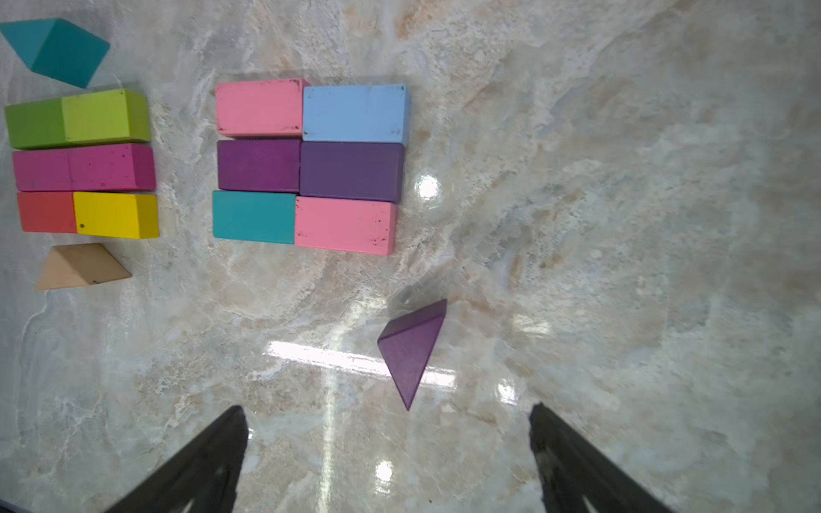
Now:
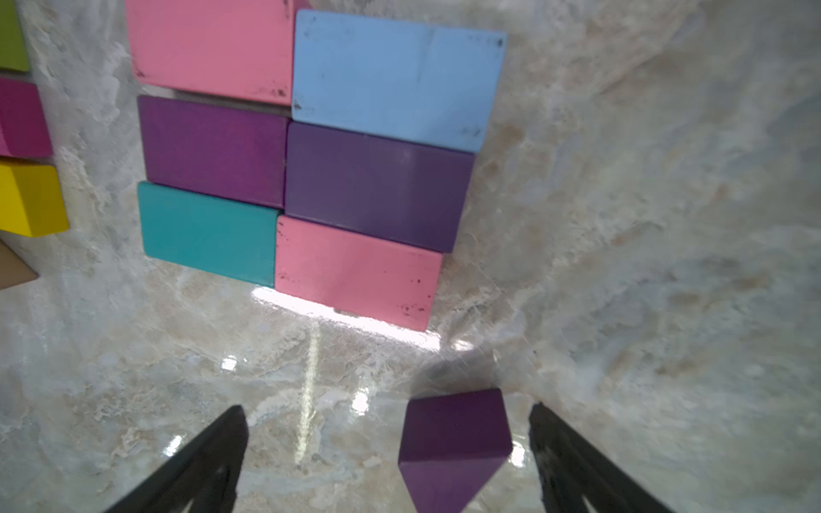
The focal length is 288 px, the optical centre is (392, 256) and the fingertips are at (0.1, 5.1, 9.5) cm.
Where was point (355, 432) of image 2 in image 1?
[354, 358]
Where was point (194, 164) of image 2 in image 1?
[248, 174]
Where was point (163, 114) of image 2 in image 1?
[232, 149]
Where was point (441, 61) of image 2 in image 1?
[376, 100]
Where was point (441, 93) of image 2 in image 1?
[377, 115]
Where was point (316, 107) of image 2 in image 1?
[315, 132]
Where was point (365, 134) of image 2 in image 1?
[342, 142]
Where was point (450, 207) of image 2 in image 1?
[391, 174]
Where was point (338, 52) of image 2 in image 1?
[325, 103]
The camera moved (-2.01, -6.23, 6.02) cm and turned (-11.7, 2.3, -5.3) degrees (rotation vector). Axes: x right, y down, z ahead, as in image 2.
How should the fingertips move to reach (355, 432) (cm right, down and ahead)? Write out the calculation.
Same point in image 1: (354, 358)
Lens distortion: small
With the camera's turn undone = (354, 358) rotated by (11.7, -2.3, 5.3) degrees = (338, 292)
Shift in y = 292 - 432 = -140 px
Pixels from centre = 292 - 256 = 36 px
Depth = (focal length * move down - pixels from centre * move ahead) / shift = (288 * (-6.23) - 36 * 6.02) / (-140) = (-1794.24 - 216.72) / (-140) = -2010.96 / (-140) = 14.4 cm
Right of the camera: about -1.9 cm
Down from the camera: about 8.2 cm
From the fingertips = (right, down, depth) - fingertips = (-1.9, 8.2, 14.4) - (0.1, 5.1, 9.5) = (-2.0, 3.1, 4.9) cm
Between the fingers? no
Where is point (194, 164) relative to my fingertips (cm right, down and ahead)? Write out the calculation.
Same point in image 1: (248, 174)
Lens distortion: small
With the camera's turn undone = (248, 174) rotated by (11.7, -2.3, 5.3) degrees = (231, 87)
Shift in y = 87 - 164 = -77 px
Pixels from centre = 87 - 256 = -169 px
Depth = (focal length * move down - pixels from centre * move ahead) / shift = (288 * (-6.23) - (-169) * 6.02) / (-77) = (-1794.24 - (-1017.38)) / (-77) = -776.86 / (-77) = 10.1 cm
Right of the camera: about -7.0 cm
Down from the camera: about -3.0 cm
From the fingertips = (right, down, depth) - fingertips = (-7.0, -3.0, 10.1) - (0.1, 5.1, 9.5) = (-7.1, -8.1, 0.6) cm
Between the fingers? no
